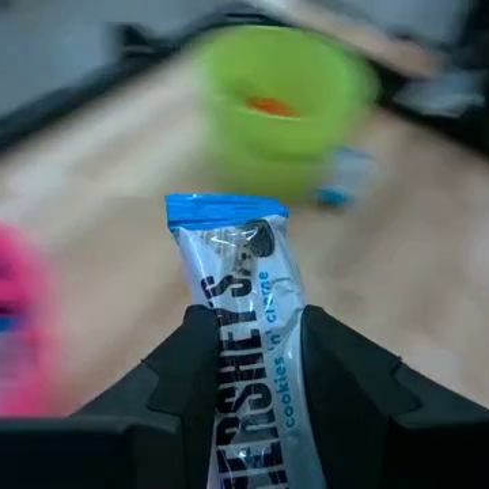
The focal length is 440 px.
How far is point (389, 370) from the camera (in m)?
0.071
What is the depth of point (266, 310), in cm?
10.2
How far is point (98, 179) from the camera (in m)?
0.435
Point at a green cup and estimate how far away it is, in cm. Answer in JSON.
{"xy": [265, 61], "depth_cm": 43.9}
